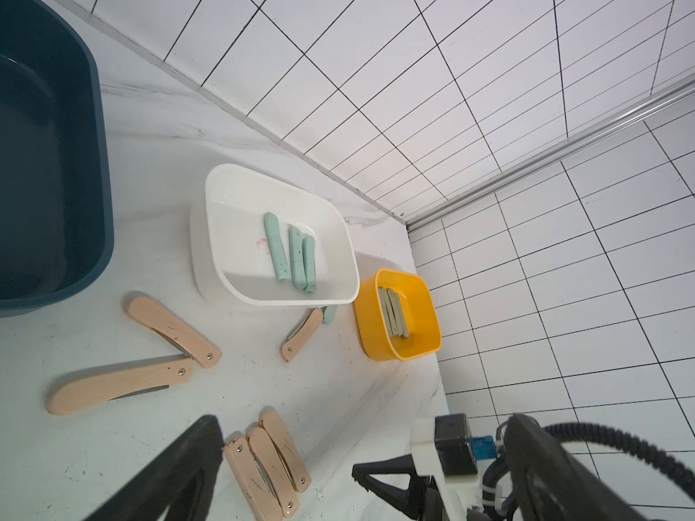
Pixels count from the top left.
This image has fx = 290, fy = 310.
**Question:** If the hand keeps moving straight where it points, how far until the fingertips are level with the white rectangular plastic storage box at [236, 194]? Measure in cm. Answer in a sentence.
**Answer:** Looking down the gripper's axis, the fingertips are behind the white rectangular plastic storage box at [236, 194] by 32.3 cm.

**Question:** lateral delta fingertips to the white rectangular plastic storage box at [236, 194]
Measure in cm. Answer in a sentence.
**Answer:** The off-center distance of the white rectangular plastic storage box at [236, 194] from the gripper centerline is 16.0 cm left.

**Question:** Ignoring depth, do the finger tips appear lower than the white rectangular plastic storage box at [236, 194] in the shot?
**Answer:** Yes.

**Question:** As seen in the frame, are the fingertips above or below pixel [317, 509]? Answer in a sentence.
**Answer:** The fingertips appear above pixel [317, 509] in the frame.

